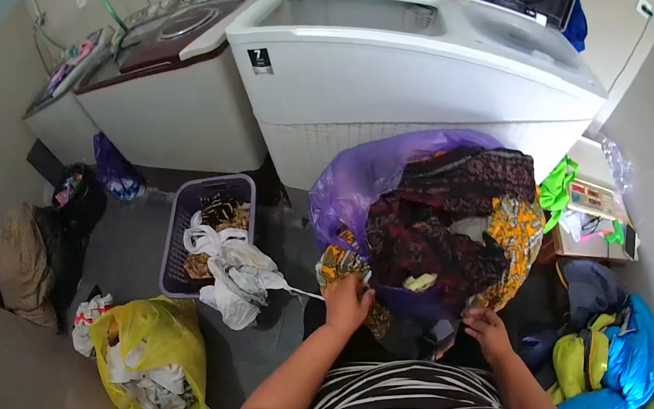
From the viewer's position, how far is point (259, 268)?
3.082 ft

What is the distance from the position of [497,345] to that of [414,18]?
3.545 ft

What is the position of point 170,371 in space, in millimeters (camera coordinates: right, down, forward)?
(-569, 572, 753)

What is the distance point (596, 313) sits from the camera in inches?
22.33

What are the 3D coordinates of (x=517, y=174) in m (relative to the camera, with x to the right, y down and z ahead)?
(0.360, -0.063, 0.448)

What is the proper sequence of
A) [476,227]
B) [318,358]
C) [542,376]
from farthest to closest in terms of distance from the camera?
[542,376]
[476,227]
[318,358]

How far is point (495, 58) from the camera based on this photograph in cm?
45.9

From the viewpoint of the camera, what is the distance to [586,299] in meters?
0.59

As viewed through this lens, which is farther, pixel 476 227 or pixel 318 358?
pixel 476 227

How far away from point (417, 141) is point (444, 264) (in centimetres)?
25.6

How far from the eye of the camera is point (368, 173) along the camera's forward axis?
55.9cm

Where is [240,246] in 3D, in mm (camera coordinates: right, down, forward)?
(-302, 144, 944)

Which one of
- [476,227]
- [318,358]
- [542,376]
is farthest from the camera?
[542,376]

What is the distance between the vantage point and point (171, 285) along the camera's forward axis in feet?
3.44

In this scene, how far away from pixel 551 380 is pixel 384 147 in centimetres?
93.0

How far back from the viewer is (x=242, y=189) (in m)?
1.18

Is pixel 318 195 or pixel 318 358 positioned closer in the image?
pixel 318 358

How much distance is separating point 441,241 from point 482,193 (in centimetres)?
11.9

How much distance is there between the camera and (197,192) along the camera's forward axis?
1263 millimetres

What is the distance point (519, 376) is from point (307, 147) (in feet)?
2.62

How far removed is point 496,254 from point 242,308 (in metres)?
0.84

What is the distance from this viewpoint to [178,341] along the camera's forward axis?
2.742 ft
